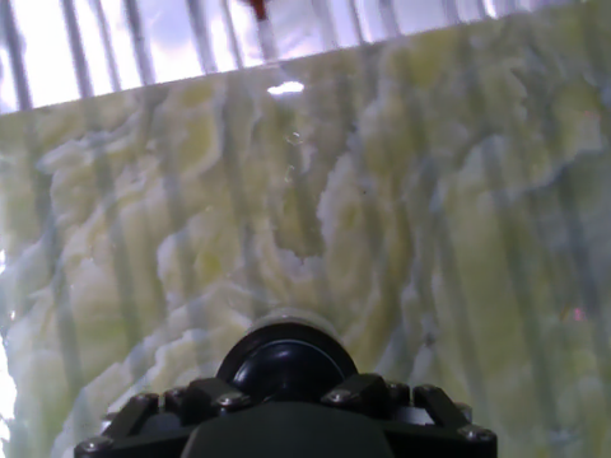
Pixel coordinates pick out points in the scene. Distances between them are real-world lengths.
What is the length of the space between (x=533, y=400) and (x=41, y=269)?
312mm

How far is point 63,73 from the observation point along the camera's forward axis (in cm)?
36.0

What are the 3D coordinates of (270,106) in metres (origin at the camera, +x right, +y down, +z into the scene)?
(-0.022, -0.078, 0.364)

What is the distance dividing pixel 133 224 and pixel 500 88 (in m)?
0.248

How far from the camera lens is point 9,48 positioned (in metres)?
0.360

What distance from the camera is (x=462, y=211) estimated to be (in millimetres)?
364

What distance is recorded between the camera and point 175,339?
0.351 meters

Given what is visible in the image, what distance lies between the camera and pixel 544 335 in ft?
1.183

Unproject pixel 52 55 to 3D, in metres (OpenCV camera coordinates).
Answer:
(-0.159, -0.109, 0.361)

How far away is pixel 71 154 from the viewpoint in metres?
0.356

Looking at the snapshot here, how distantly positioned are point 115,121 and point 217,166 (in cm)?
7.0

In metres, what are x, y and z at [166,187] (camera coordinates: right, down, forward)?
(-0.087, -0.026, 0.357)

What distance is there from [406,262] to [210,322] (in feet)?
0.417

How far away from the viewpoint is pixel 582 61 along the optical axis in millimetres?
374

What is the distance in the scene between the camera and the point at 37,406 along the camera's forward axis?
345mm

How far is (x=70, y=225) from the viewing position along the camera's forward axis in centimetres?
35.3

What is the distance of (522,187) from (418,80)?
0.095 m

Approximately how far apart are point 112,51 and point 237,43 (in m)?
0.079
